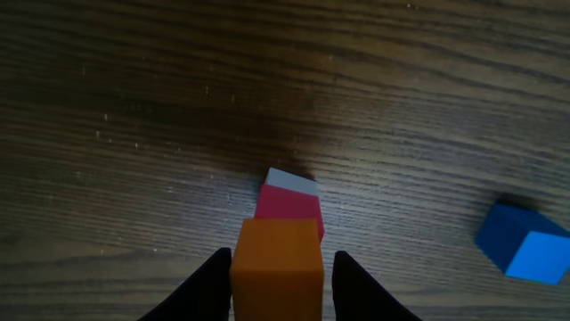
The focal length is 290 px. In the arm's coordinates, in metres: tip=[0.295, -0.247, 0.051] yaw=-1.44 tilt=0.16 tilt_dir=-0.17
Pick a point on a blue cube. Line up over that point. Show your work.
Blue cube: pixel (524, 242)
Going straight down, the gripper lands at: (279, 268)
Gap right in the picture ≈ 0.112 m
Gap up in the picture ≈ -0.015 m (as if seen from straight overhead; perspective puts the point's pixel above the landing spot)
Picture right, in the arm's axes = (cos(yaw), sin(yaw)) = (cos(-1.44), sin(-1.44)) = (0.130, -0.991)
Picture up, in the arm's axes = (-sin(yaw), cos(yaw)) = (0.991, 0.130)
Move = gap right · picture right + gap up · picture up = 0.112 · (0.130, -0.991) + (-0.015) · (0.991, 0.130) = (0.000, -0.113) m
Goal = tip + move = (0.295, -0.247) + (0.000, -0.113) = (0.295, -0.360) m
Length of the move = √(0.000² + (-0.113)²) = 0.113 m
Lined up before moving (within 0.02 m)? 0.113 ≥ 0.02, so no
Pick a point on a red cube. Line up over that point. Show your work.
Red cube: pixel (289, 205)
Going straight down, the gripper lands at: (279, 268)
Gap right in the picture ≈ 0.003 m
Gap up in the picture ≈ 0.010 m
Picture right, in the arm's axes = (cos(yaw), sin(yaw)) = (cos(-1.44), sin(-1.44)) = (0.130, -0.991)
Picture up, in the arm's axes = (-sin(yaw), cos(yaw)) = (0.991, 0.130)
Move = gap right · picture right + gap up · picture up = 0.003 · (0.130, -0.991) + 0.010 · (0.991, 0.130) = (0.010, -0.002) m
Goal = tip + move = (0.295, -0.247) + (0.010, -0.002) = (0.305, -0.249) m
Length of the move = √(0.010² + (-0.002)²) = 0.010 m
Lined up before moving (within 0.02 m)? 0.010 < 0.02, so yes
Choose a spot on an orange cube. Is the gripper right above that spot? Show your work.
Orange cube: pixel (276, 272)
Going straight down, the gripper lands at: (279, 268)
Gap right in the picture ≈ -0.001 m
Gap up in the picture ≈ 0.011 m
Picture right, in the arm's axes = (cos(yaw), sin(yaw)) = (cos(-1.44), sin(-1.44)) = (0.130, -0.991)
Picture up, in the arm's axes = (-sin(yaw), cos(yaw)) = (0.991, 0.130)
Move = gap right · picture right + gap up · picture up = -0.001 · (0.130, -0.991) + 0.011 · (0.991, 0.130) = (0.011, 0.002) m
Goal = tip + move = (0.295, -0.247) + (0.011, 0.002) = (0.306, -0.245) m
Length of the move = √(0.011² + 0.002²) = 0.011 m
Lined up (within 0.02 m)? 0.011 < 0.02, so yes
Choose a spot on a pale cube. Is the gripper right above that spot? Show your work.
Pale cube: pixel (292, 181)
Going straight down, the gripper lands at: (279, 268)
Gap right in the picture ≈ 0.005 m
Gap up in the picture ≈ 0.009 m
Picture right, in the arm's axes = (cos(yaw), sin(yaw)) = (cos(-1.44), sin(-1.44)) = (0.130, -0.991)
Picture up, in the arm's axes = (-sin(yaw), cos(yaw)) = (0.991, 0.130)
Move = gap right · picture right + gap up · picture up = 0.005 · (0.130, -0.991) + 0.009 · (0.991, 0.130) = (0.010, -0.004) m
Goal = tip + move = (0.295, -0.247) + (0.010, -0.004) = (0.305, -0.251) m
Length of the move = √(0.010² + (-0.004)²) = 0.011 m
Lined up (within 0.02 m)? 0.011 < 0.02, so yes
